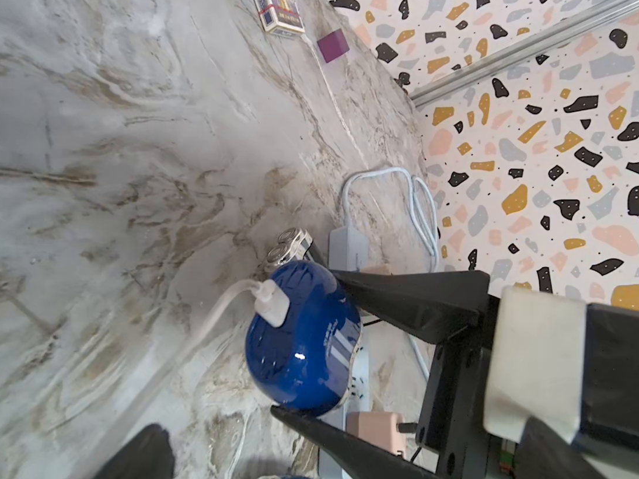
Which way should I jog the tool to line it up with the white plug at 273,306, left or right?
left
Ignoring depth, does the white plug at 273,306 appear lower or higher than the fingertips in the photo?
higher
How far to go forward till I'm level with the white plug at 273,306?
0.056m
